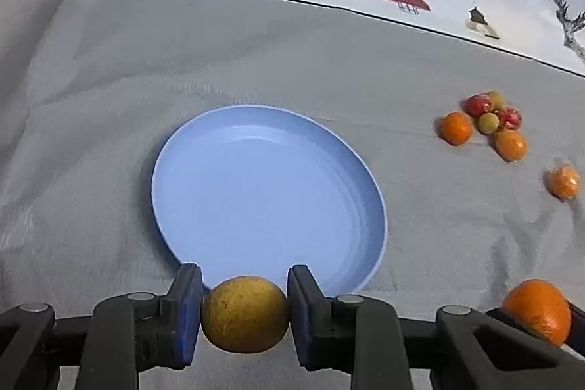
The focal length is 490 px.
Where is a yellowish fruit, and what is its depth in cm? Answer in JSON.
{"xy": [244, 312], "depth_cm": 12.4}
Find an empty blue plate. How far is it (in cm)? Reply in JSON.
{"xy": [267, 191], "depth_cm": 41.6}
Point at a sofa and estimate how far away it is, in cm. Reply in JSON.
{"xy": [326, 62], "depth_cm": 54.9}
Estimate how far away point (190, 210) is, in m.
0.385
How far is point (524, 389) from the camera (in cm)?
6.1
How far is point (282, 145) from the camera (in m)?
0.446
